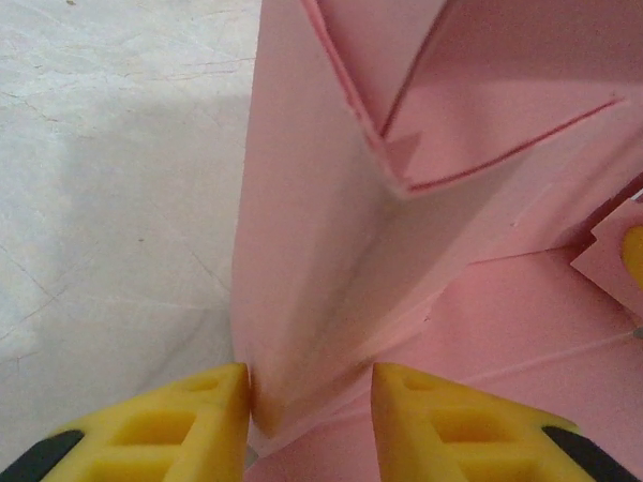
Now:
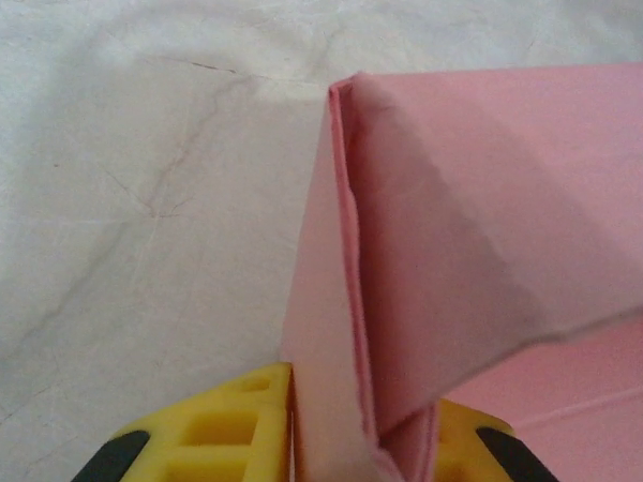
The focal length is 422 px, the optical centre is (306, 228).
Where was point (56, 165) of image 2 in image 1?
[141, 240]
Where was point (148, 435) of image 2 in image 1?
on the gripper
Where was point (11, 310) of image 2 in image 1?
[78, 399]
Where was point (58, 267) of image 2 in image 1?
[133, 353]
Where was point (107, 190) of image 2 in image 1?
[191, 271]
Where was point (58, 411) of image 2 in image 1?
out of view
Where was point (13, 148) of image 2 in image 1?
[100, 218]
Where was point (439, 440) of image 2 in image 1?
on the gripper
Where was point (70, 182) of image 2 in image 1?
[153, 259]
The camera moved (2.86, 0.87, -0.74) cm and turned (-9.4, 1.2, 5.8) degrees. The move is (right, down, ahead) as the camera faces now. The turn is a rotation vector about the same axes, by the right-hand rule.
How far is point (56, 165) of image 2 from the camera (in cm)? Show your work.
Same point in image 1: (141, 240)
Lens distortion: small
Corrected for the turn = (141, 240) rotated by (9.4, -1.2, -5.8) degrees = (128, 188)
Parallax in x = 128 - 56 = 72 px
Pixels from centre = 128 - 306 = -178 px
Depth = (focal length * move right - pixels from centre * move ahead) / parallax = (422 * 2.86 - (-178) * (-0.74)) / 72 = (1206.92 - 131.72) / 72 = 1075.2 / 72 = 14.9 cm
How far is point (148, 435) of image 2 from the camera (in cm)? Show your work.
Same point in image 1: it moves with the camera, so can't triangulate
Estimated depth ≈ 6.2 cm
